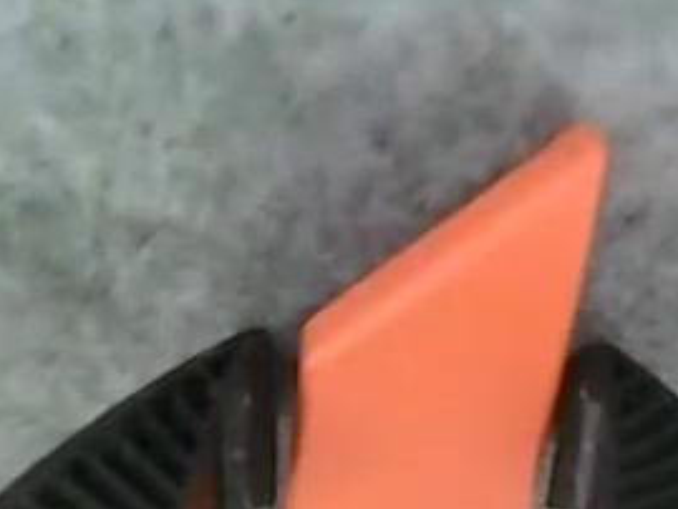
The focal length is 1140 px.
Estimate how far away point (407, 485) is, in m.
0.125
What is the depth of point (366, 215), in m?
0.129
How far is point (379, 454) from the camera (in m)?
0.124
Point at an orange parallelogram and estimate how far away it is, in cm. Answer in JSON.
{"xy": [429, 369], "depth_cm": 12.3}
